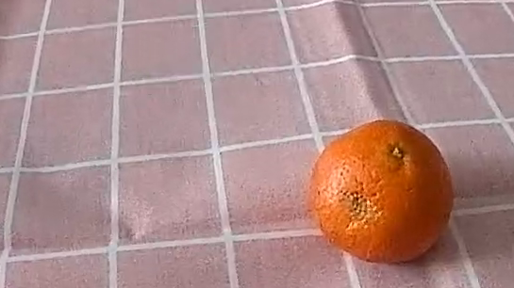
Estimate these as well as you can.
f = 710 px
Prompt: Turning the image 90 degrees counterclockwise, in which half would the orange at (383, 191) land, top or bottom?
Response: Top

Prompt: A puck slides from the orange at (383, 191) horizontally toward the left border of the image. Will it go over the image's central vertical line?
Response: Yes

